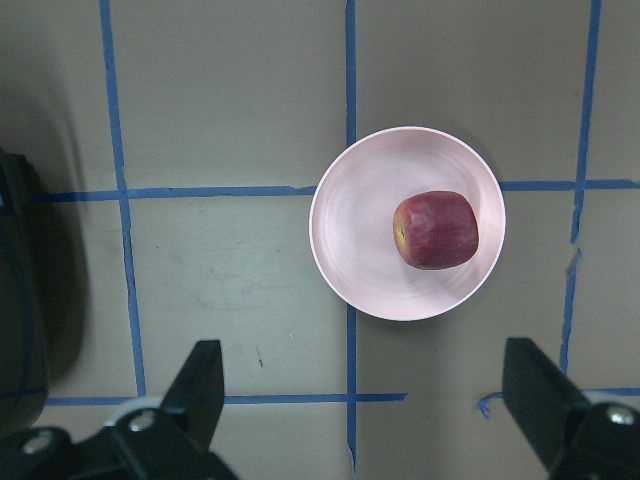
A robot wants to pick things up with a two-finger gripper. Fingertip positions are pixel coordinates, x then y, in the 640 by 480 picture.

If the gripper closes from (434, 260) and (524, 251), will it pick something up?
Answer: No

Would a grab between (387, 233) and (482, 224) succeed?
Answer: Yes

